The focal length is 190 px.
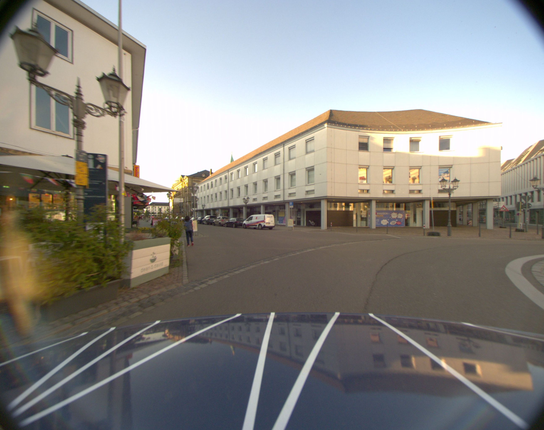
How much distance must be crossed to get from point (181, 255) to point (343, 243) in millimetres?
8661

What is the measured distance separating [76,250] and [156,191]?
12.4 ft

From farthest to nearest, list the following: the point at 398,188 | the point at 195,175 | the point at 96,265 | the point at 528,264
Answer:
the point at 195,175 → the point at 398,188 → the point at 528,264 → the point at 96,265

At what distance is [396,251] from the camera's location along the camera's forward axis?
336 inches

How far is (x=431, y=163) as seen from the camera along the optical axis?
22.2m

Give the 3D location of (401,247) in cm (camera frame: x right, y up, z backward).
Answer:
(655, -153, -975)

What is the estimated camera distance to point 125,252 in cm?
360

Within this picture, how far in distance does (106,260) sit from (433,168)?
96.4 feet

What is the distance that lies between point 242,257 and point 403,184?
22.9m

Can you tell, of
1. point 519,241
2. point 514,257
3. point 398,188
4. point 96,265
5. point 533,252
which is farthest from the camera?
point 398,188

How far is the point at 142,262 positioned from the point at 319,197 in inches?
766

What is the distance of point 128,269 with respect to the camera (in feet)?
13.0

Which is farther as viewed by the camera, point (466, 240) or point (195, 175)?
point (195, 175)

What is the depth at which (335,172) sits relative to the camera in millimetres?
21110

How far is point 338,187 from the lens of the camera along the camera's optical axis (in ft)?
69.8

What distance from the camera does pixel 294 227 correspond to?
2701cm

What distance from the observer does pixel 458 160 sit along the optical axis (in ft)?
71.5

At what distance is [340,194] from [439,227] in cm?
1517

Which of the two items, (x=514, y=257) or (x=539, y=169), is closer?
(x=514, y=257)

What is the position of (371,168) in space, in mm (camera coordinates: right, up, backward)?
(11436, 5637, -22205)

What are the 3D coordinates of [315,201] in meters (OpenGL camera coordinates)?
(5.33, 1.98, -24.09)

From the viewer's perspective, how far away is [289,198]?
1015 inches

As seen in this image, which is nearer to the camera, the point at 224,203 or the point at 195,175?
the point at 224,203
